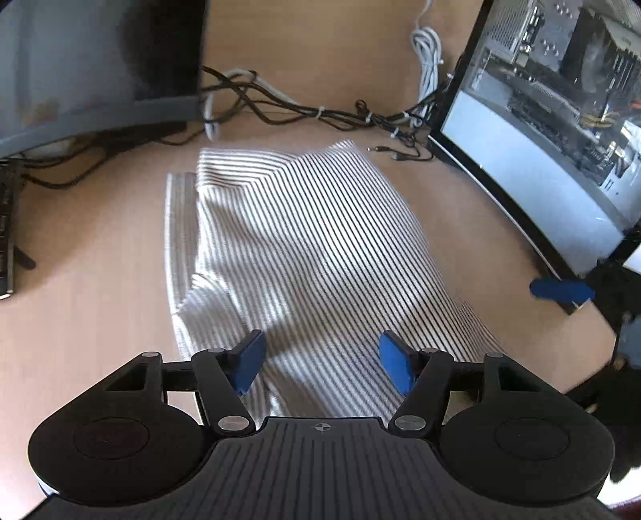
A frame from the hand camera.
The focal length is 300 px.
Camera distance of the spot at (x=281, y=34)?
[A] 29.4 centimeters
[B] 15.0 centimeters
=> A
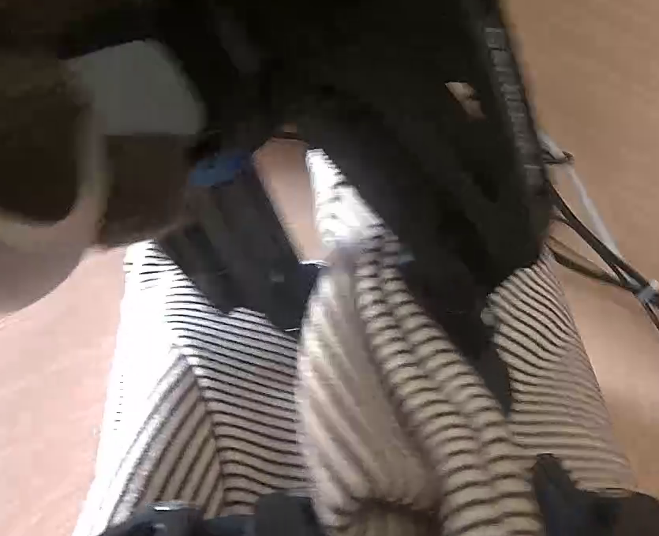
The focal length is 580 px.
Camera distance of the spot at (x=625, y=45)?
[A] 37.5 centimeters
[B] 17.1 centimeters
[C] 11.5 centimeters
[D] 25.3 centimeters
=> A
